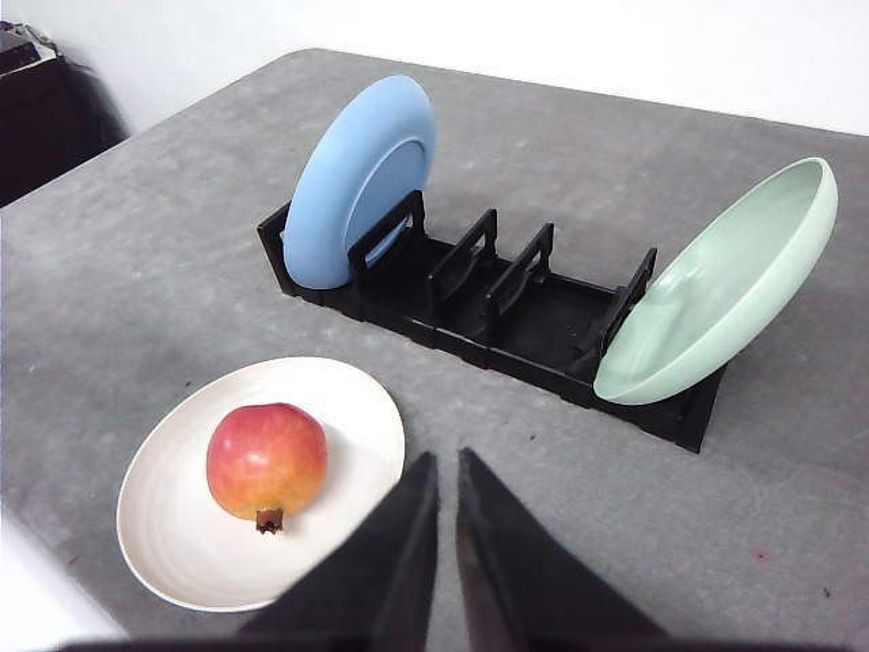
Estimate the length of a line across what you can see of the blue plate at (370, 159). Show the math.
Real span ~ 18.3 cm
Opposite edges: (286, 269), (425, 95)
Span in the image = sqrt((425 - 286)**2 + (269 - 95)**2) = 223 px
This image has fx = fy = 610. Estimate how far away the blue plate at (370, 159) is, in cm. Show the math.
Distance from the camera = focal length * real span / span in the image = 610 * 18.3 / 223 = 50.1 cm
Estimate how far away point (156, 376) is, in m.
0.542
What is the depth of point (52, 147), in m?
1.534
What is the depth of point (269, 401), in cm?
49.7
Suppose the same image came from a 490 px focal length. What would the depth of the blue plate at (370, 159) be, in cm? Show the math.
Distance from the camera = focal length * real span / span in the image = 490 * 18.3 / 223 = 40.2 cm
